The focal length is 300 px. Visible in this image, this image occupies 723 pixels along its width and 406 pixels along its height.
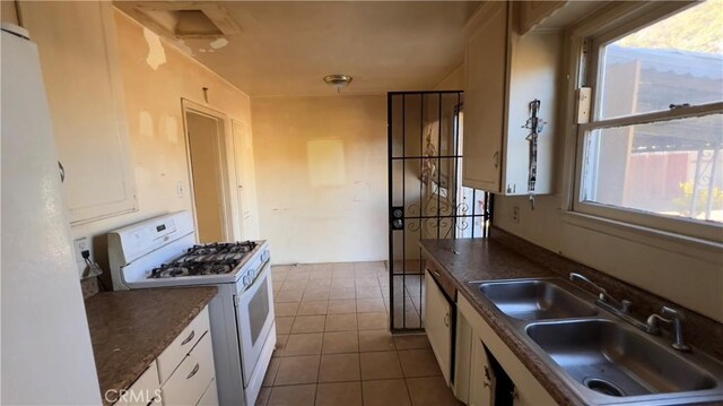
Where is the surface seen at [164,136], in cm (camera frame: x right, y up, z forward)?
(-143, 48, 216)

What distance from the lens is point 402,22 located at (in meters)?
1.95

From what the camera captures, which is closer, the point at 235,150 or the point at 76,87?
the point at 76,87

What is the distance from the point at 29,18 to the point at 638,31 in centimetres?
235

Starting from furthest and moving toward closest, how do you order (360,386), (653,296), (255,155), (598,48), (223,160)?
(255,155), (223,160), (360,386), (598,48), (653,296)

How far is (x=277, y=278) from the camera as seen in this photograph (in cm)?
395

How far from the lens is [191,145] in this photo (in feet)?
10.9

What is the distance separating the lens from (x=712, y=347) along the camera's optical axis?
921mm

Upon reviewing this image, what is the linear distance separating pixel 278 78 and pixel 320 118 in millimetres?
979

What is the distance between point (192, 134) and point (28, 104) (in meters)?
3.10

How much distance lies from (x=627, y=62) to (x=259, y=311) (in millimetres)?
2368

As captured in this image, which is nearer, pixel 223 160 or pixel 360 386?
pixel 360 386

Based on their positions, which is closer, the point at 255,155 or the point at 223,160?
the point at 223,160

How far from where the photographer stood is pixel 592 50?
142 cm

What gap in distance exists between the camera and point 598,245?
1358 millimetres

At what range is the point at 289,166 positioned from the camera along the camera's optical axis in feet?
14.0

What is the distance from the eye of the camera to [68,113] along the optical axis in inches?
49.8

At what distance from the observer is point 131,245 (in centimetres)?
161

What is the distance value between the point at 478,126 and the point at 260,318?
1.90 meters

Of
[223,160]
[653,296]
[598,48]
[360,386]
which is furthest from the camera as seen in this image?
[223,160]

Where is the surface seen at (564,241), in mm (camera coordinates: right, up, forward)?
(1067, -202, 1568)

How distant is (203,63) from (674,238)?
3309 mm

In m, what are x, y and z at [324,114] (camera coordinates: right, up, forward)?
(-0.51, 1.23, 4.16)
